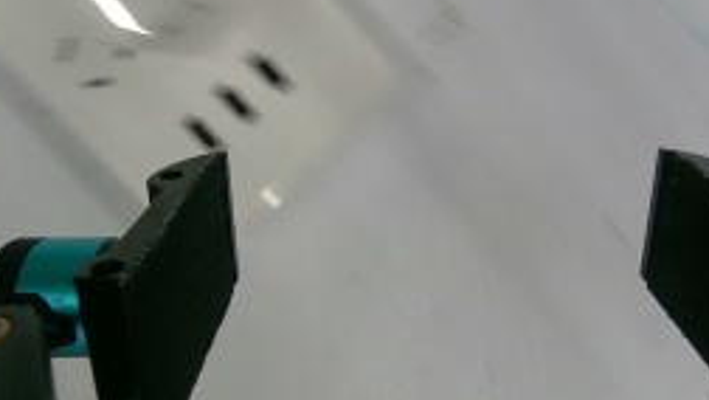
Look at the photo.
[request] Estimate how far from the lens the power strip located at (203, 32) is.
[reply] about 7.2 inches
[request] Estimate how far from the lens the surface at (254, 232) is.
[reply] about 8.8 inches
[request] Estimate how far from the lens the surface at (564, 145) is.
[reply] about 8.3 inches
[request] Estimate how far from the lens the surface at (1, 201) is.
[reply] about 8.9 inches
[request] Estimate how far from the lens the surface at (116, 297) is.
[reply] about 2.7 inches
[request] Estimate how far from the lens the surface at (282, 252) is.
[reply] about 8.8 inches
